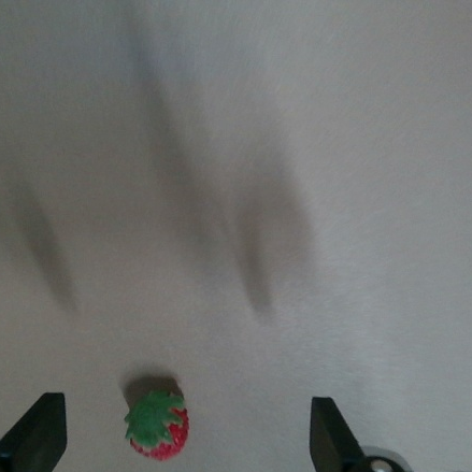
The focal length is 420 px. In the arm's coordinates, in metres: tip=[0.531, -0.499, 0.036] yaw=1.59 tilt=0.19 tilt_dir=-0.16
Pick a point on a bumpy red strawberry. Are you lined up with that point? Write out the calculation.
Bumpy red strawberry: at (158, 419)
Where the gripper would land: (197, 362)
Gap right in the image ≈ -0.017 m
Gap up in the image ≈ -0.018 m
Image right, in the arm's axes = (cos(yaw), sin(yaw)) = (cos(1.59), sin(1.59)) = (-0.019, 1.000)
Image up, in the arm's axes = (-sin(yaw), cos(yaw)) = (-1.000, -0.019)
Move = gap right × image right + gap up × image up = -0.017 × (-0.019, 1.000) + (-0.018) × (-1.000, -0.019) = (0.018, -0.017) m
Target = tip + move = (0.531, -0.499) + (0.018, -0.017) = (0.549, -0.516) m
Distance to move = √(0.018² + (-0.017)²) = 0.025 m
Lined up (within 0.02 m)? 0.025 ≥ 0.02, so no
